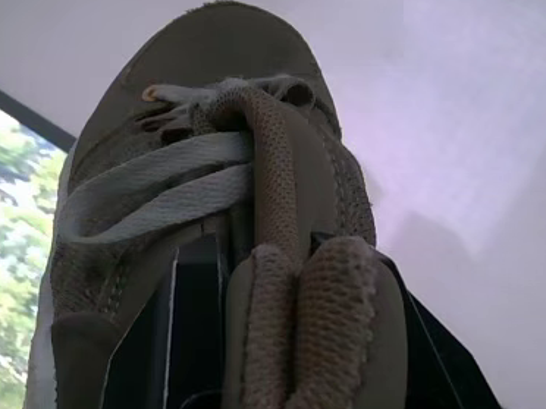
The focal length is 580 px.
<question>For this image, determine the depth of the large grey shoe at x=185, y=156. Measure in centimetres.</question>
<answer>11.0 cm</answer>
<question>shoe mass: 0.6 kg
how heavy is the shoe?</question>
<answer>the shoe's mass is 0.6 kg.</answer>
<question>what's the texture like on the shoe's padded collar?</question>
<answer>it has a bumpy, mesh-like woven texture.</answer>
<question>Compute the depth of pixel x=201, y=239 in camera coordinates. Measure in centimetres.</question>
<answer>8.9 cm</answer>
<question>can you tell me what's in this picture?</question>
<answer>a close-up of a greyish-brown lace-up shoe held by a black gripper, with a pale surface and some greenery behind it.</answer>
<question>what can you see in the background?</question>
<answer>there's a plain pale wall or ceiling, with some green leaves showing through a window on the left.</answer>
